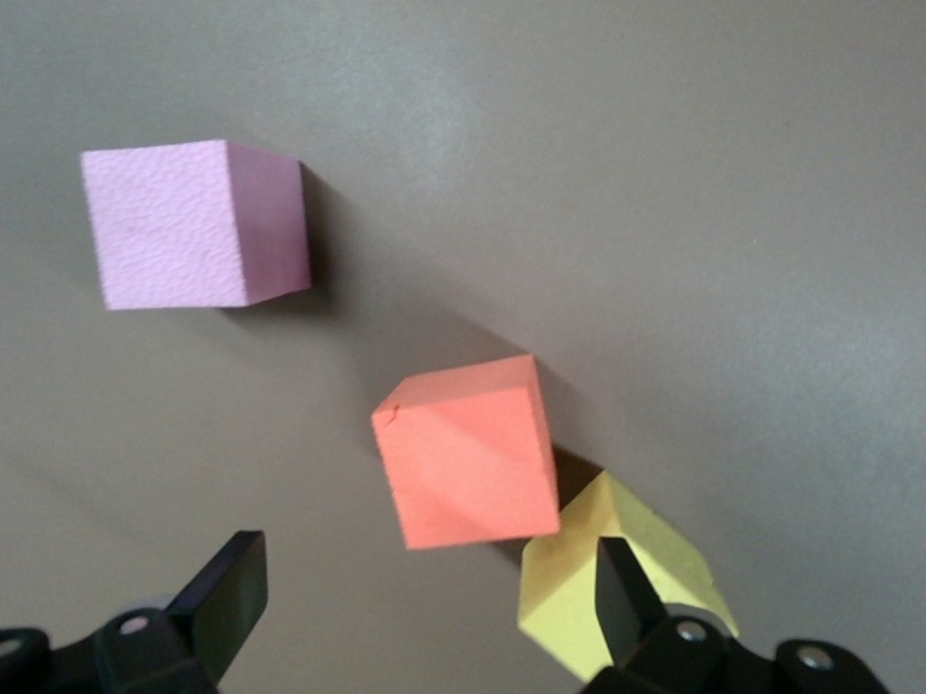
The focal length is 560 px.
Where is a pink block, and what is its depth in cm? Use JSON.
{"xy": [197, 220], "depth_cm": 20.7}
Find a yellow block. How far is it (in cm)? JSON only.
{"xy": [557, 618], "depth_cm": 22.4}
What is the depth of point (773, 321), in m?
0.24
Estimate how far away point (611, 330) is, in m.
0.26
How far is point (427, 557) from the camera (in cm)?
29.3
